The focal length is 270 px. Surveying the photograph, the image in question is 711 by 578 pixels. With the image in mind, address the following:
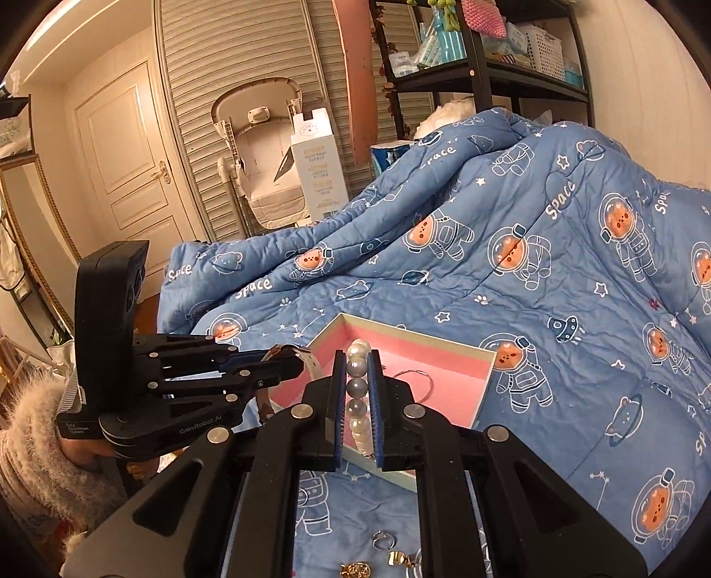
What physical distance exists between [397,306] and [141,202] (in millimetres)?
2290

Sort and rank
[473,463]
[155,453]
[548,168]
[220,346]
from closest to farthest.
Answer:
1. [473,463]
2. [155,453]
3. [220,346]
4. [548,168]

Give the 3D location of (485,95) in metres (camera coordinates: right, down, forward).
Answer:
(0.330, -0.486, 0.509)

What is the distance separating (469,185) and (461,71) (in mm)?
468

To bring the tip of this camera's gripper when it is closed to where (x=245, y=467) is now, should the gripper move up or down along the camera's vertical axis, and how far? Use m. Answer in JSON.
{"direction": "down", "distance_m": 0.017}

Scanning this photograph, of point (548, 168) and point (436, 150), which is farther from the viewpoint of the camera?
point (436, 150)

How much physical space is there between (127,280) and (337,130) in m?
1.655

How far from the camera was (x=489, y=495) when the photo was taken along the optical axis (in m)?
0.050

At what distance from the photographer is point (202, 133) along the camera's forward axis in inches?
46.29

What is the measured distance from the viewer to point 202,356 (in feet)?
0.578

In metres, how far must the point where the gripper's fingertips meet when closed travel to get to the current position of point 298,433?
0.061

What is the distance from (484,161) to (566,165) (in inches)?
6.03

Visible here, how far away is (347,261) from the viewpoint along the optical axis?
1.584ft

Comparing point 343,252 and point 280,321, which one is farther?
point 343,252

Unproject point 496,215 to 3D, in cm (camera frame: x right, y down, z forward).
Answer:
(21.0, -10.6, 35.7)

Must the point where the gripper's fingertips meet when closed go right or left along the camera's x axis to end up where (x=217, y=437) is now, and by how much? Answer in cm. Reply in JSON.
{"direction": "left", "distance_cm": 4.2}

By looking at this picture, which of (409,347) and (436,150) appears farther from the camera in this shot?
(436,150)

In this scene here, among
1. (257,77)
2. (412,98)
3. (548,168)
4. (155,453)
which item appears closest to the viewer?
(155,453)

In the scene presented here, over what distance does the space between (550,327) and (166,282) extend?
664 mm

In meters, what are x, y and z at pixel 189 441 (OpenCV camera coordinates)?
(-0.083, 0.077, 0.102)

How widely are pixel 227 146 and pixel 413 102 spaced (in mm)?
1222

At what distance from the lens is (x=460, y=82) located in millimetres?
629

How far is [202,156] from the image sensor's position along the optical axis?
1.243 metres

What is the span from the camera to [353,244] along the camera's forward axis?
46.8 centimetres

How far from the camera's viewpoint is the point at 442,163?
43.1cm

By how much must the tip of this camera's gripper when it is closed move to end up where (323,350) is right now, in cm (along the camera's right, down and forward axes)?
(-4.1, 4.3, 20.7)

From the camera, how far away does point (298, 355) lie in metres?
0.188
